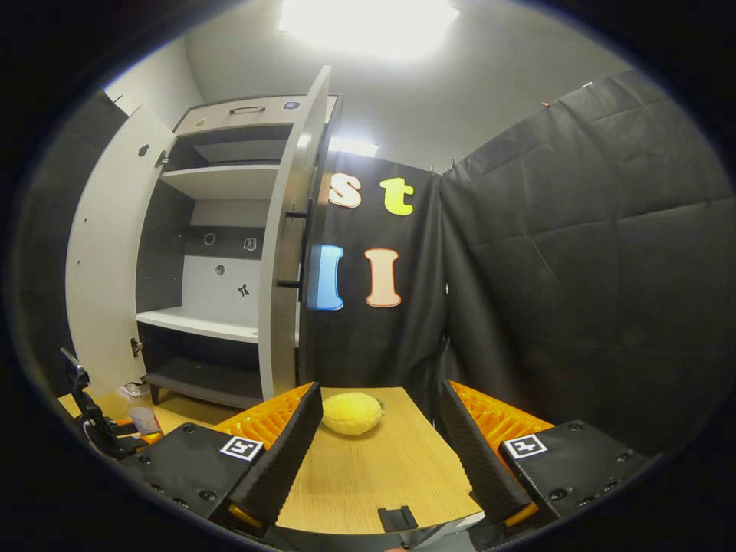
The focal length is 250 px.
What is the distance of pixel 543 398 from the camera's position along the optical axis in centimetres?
52.7

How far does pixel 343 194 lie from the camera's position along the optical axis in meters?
1.133

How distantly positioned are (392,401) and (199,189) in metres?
1.165

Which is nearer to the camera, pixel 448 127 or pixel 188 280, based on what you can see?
pixel 188 280

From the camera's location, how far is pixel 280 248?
0.305 metres

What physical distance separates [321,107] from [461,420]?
1.896 ft

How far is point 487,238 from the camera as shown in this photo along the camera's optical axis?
3.010 ft

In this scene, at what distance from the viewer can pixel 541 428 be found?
68mm

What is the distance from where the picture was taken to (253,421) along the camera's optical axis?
88mm

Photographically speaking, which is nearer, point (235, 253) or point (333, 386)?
point (235, 253)

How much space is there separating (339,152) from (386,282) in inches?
33.11

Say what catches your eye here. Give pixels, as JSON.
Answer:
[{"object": "cabinet", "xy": [211, 323]}, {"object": "bottle", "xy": [143, 419]}]

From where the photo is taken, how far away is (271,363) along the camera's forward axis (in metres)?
0.273

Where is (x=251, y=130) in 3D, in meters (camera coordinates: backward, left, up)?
(-0.573, 0.369, 0.517)

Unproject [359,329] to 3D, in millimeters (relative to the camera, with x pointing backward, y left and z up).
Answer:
(-1069, 41, -271)

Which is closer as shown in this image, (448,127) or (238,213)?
(238,213)

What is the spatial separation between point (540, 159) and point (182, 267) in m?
1.405

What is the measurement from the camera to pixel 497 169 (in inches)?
33.13
